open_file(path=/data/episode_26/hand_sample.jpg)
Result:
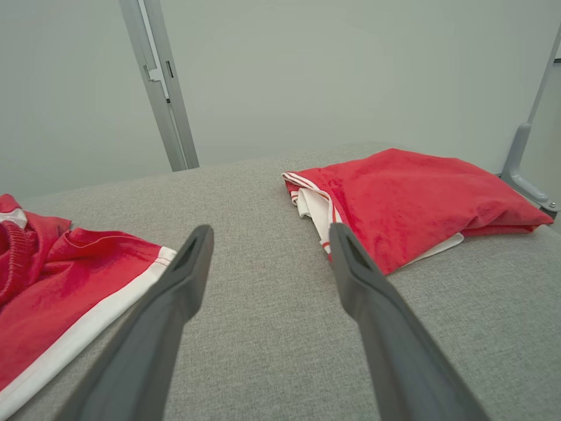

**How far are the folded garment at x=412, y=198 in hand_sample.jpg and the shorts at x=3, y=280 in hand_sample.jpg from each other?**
36.9 cm

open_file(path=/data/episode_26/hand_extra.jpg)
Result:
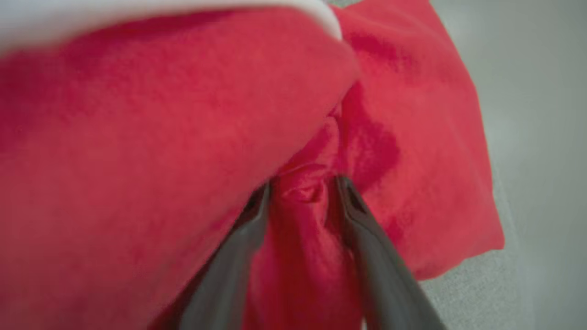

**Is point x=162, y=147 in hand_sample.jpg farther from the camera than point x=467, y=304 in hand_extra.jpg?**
yes

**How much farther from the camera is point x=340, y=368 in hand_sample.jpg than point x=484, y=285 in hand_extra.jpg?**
4.4 cm

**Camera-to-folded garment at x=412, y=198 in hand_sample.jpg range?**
28.3 cm

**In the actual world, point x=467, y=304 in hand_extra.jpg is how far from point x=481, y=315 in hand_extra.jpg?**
1.5 cm

